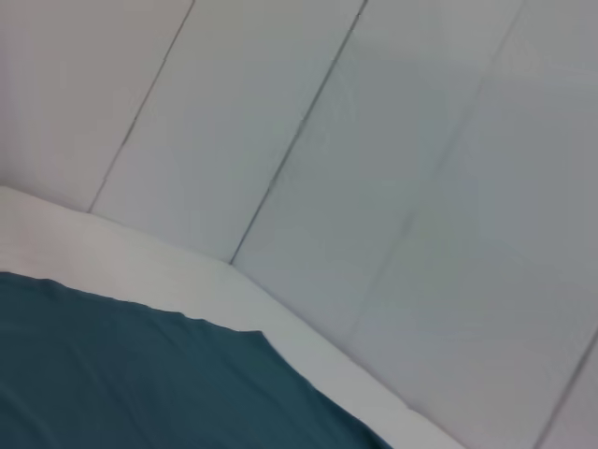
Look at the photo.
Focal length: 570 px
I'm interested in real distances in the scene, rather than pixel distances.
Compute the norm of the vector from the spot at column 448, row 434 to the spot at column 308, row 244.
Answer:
About 49.1 cm apart.
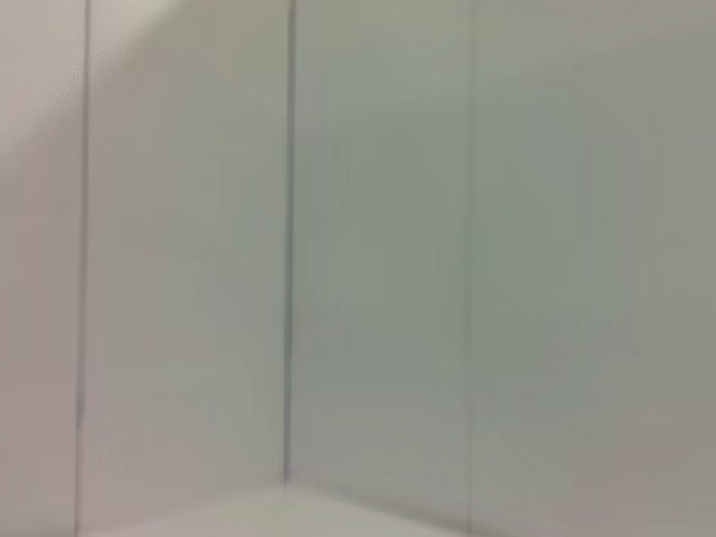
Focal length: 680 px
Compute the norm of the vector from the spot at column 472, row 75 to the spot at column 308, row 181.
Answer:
About 36.9 cm apart.
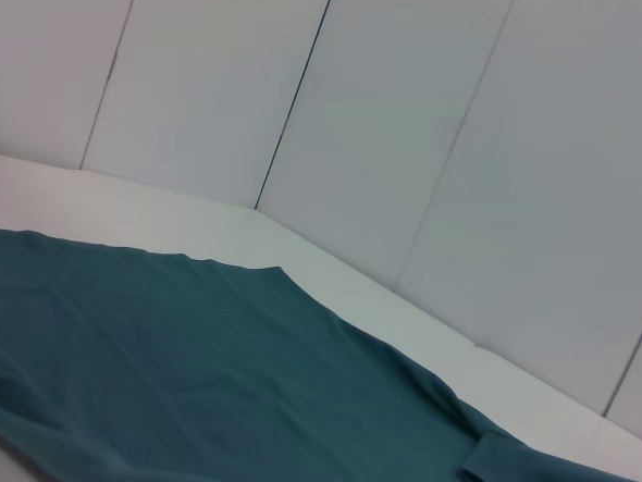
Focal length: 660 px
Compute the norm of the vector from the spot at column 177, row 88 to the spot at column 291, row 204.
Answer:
About 31.6 cm apart.
